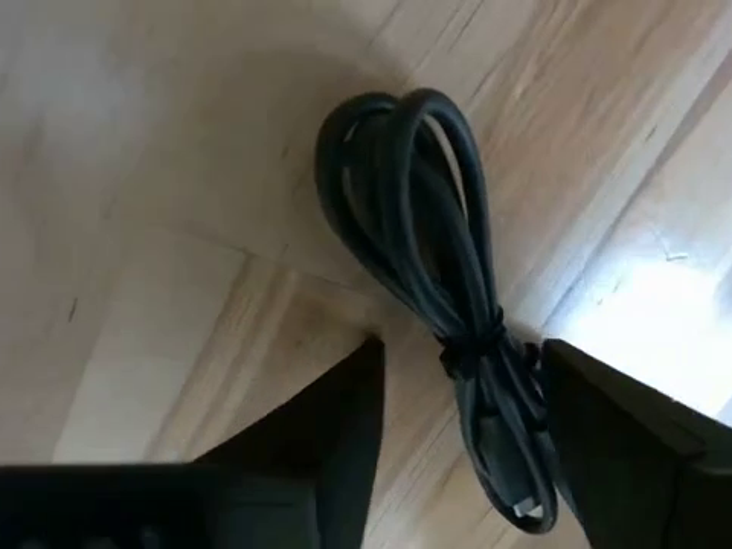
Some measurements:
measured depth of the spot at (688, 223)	12 cm
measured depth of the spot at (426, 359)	11 cm
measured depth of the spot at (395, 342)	11 cm
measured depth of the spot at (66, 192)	9 cm
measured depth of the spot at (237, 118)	9 cm
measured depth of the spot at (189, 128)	9 cm
